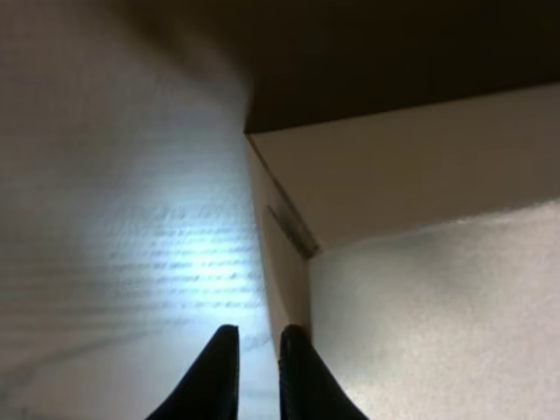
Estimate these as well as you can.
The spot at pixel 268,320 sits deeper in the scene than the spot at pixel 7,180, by 2.4 inches.
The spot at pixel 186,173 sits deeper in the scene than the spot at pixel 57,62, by 1.1 inches.
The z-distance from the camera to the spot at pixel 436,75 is 6.8 inches.
